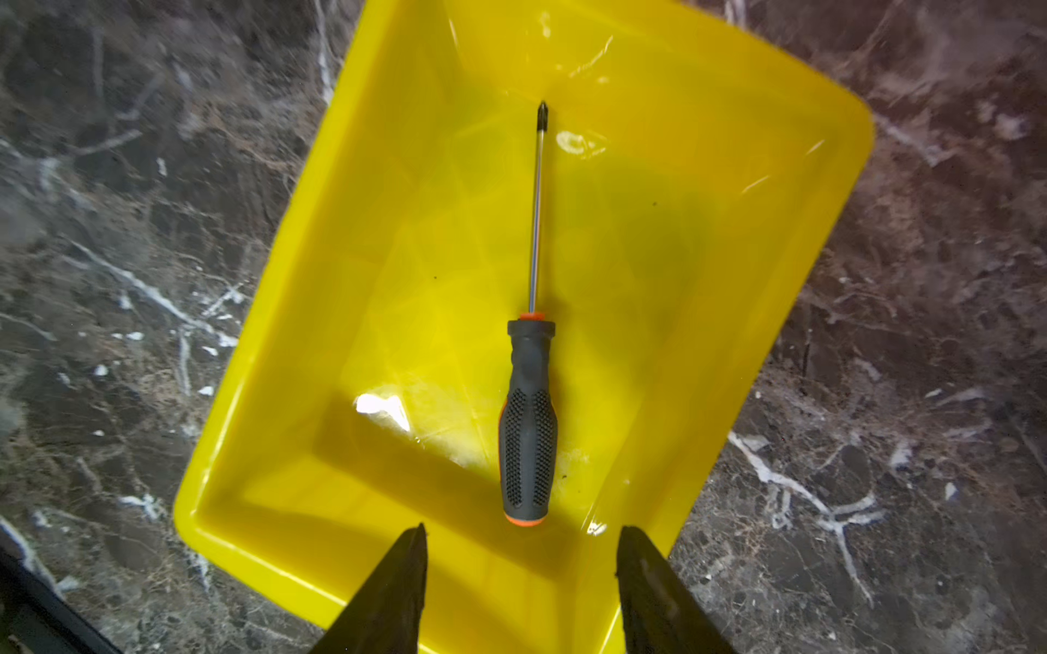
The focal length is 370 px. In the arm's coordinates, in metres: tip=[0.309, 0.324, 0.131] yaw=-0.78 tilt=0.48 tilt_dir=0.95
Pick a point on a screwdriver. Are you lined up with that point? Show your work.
Screwdriver: at (529, 418)
Where the gripper would land: (529, 447)
Gap right in the image ~ 0.000 m
Gap up in the image ~ 0.013 m
Image right, in the arm's axes = (cos(yaw), sin(yaw)) = (cos(-0.78), sin(-0.78)) = (0.711, -0.703)
Image up, in the arm's axes = (-sin(yaw), cos(yaw)) = (0.703, 0.711)
Move = gap right * image right + gap up * image up = 0.000 * (0.711, -0.703) + 0.013 * (0.703, 0.711) = (0.009, 0.009) m
Goal = tip + move = (0.309, 0.324) + (0.009, 0.009) = (0.318, 0.333) m
Distance to move = sqrt(0.009**2 + 0.009**2) = 0.013 m
Lined up (within 0.02 m)? 0.013 < 0.02, so yes
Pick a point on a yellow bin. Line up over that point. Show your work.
Yellow bin: at (706, 146)
Where the gripper would land: (529, 447)
Gap right in the image ~ 0.078 m
Gap up in the image ~ 0.128 m
Image right, in the arm's axes = (cos(yaw), sin(yaw)) = (cos(-0.78), sin(-0.78)) = (0.711, -0.703)
Image up, in the arm's axes = (-sin(yaw), cos(yaw)) = (0.703, 0.711)
Move = gap right * image right + gap up * image up = 0.078 * (0.711, -0.703) + 0.128 * (0.703, 0.711) = (0.145, 0.036) m
Goal = tip + move = (0.309, 0.324) + (0.145, 0.036) = (0.454, 0.360) m
Distance to move = sqrt(0.145**2 + 0.036**2) = 0.149 m
Lined up already (within 0.02 m)? 0.149 >= 0.02, so no
